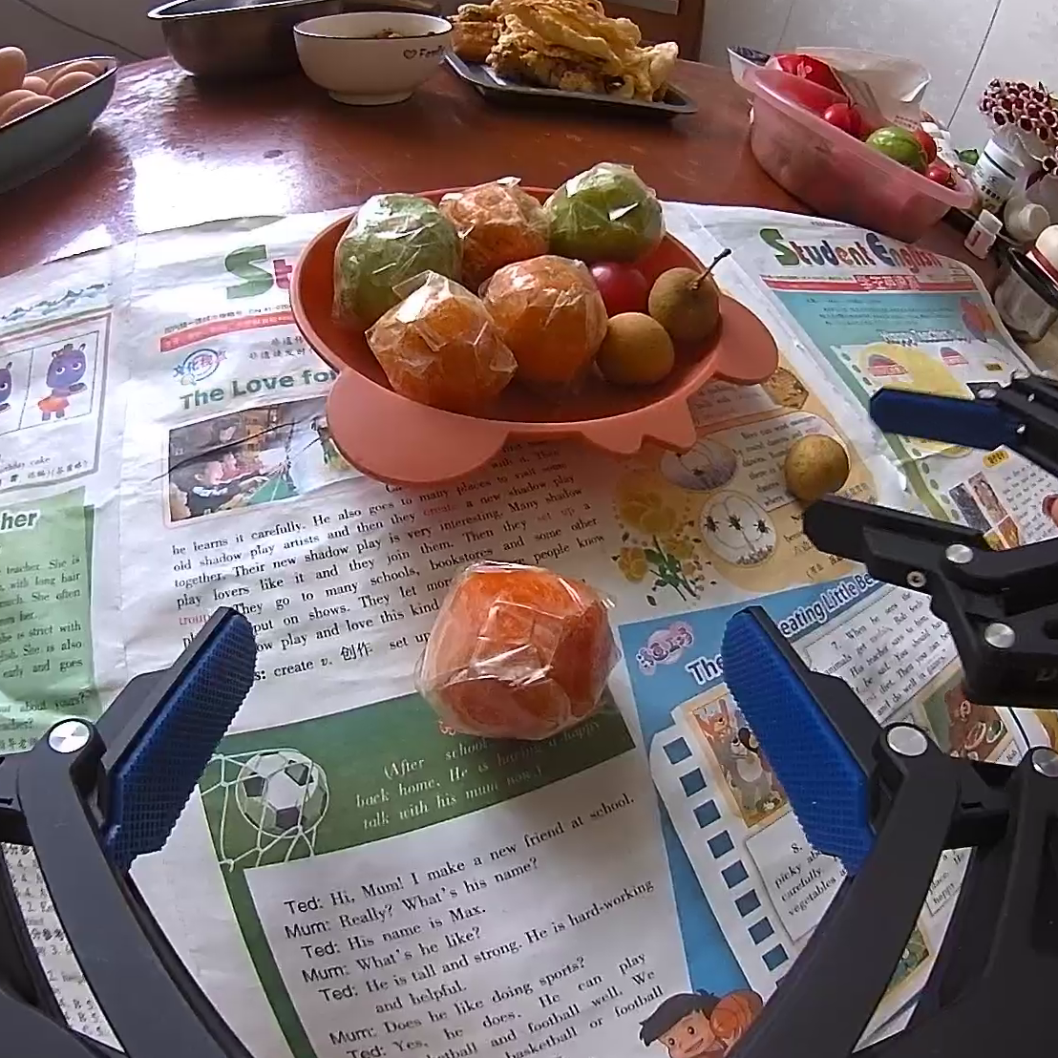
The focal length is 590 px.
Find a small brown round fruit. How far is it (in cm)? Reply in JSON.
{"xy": [816, 466], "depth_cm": 17.3}
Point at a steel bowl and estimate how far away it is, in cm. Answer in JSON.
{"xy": [247, 24], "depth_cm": 33.1}
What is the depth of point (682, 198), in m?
0.321
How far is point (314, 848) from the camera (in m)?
0.106
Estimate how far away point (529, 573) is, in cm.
12.3
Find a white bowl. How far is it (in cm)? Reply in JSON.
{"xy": [371, 52], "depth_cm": 30.7}
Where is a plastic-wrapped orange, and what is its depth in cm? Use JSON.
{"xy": [519, 655], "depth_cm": 10.7}
